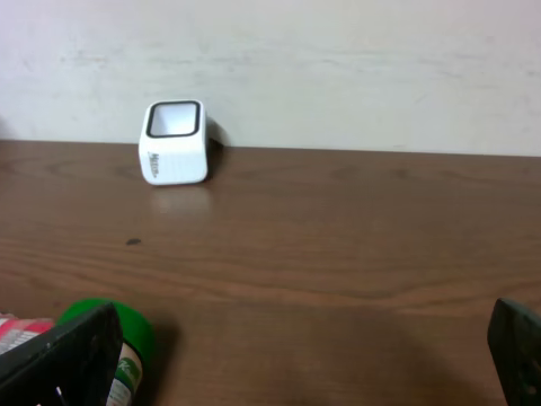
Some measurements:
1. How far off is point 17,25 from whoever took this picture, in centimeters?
It's about 59.3 centimeters away.
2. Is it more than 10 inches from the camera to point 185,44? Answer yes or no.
yes
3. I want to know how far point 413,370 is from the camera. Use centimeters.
Estimated at 25.8 centimeters.
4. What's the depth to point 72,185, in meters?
The camera is 0.538 meters from point 72,185.
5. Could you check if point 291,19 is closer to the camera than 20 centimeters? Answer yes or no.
no
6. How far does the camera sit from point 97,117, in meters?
Close to 0.651 meters.
